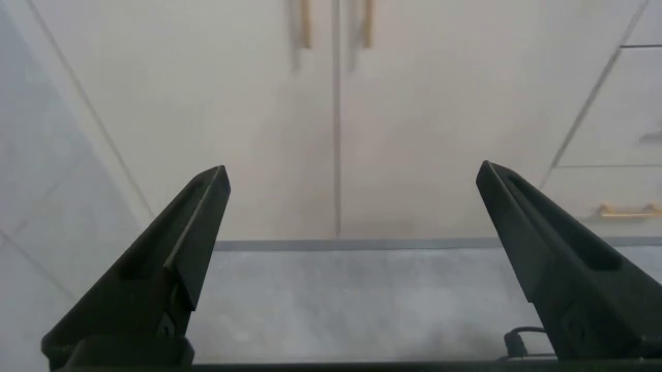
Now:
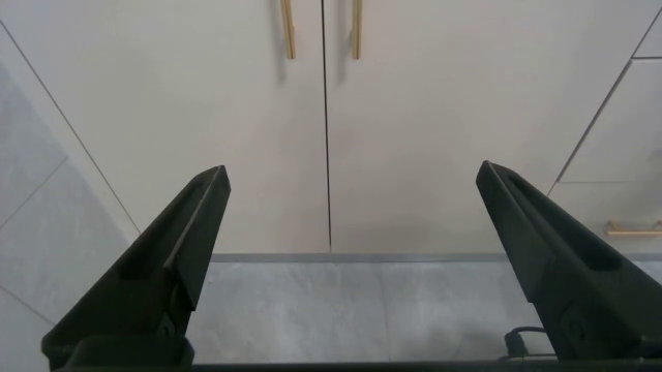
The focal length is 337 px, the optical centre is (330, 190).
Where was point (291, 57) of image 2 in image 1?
[306, 46]
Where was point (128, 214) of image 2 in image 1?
[144, 201]
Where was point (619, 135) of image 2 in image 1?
[610, 122]
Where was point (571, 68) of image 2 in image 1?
[565, 58]
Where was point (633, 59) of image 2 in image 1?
[623, 48]
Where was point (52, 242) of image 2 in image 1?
[75, 225]
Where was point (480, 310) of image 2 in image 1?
[481, 294]
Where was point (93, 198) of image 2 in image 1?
[112, 186]
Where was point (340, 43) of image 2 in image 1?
[352, 34]
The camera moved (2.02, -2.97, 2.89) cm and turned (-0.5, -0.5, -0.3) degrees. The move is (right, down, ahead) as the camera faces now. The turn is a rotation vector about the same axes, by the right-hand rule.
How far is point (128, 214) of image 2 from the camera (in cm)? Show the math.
In image 1: (144, 201)
Lens distortion: small
Corrected for the turn = (144, 201) rotated by (0.5, 0.5, 0.3) degrees = (148, 197)
Disparity in x = 148 - 128 = 20 px
Pixels from centre = 148 - 330 = -182 px
Depth = (focal length * move right - pixels from centre * move ahead) / disparity = (337 * 2.02 - (-182) * 2.89) / 20 = (680.74 - (-525.98)) / 20 = 1206.72 / 20 = 60.3 cm
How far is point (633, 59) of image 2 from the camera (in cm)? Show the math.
In image 1: (623, 48)
Lens distortion: small
Corrected for the turn = (623, 48) rotated by (0.5, 0.5, 0.3) degrees = (630, 45)
Disparity in y = 45 - 59 = -14 px
Pixels from centre = 45 - 190 = -145 px
Depth = (focal length * move down - pixels from centre * move ahead) / disparity = (337 * (-2.97) - (-145) * 2.89) / (-14) = (-1000.89 - (-419.05)) / (-14) = -581.84 / (-14) = 41.6 cm
